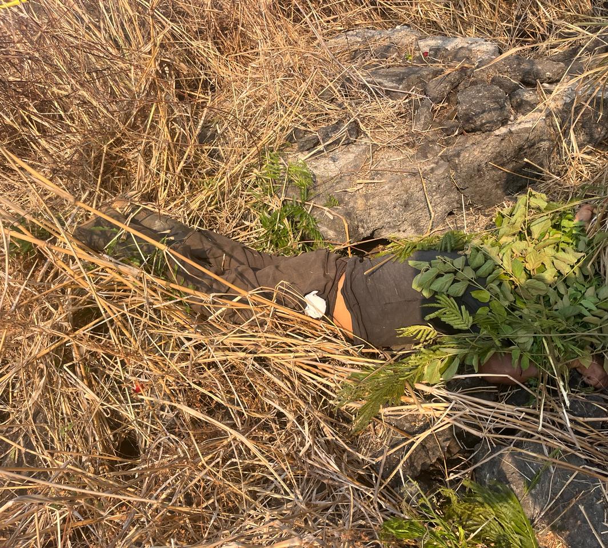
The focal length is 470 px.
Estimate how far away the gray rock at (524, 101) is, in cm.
302.0
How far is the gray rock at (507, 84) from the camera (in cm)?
309.2
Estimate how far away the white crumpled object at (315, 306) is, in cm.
233.0
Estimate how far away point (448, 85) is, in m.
3.207
